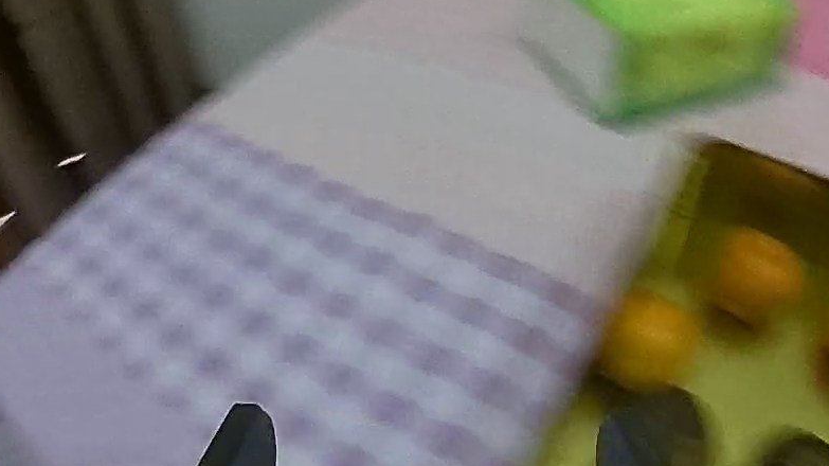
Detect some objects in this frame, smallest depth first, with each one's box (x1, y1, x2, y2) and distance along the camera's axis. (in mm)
- orange fruit: [597, 291, 700, 391], 213 mm
- yellow object: [703, 227, 805, 326], 237 mm

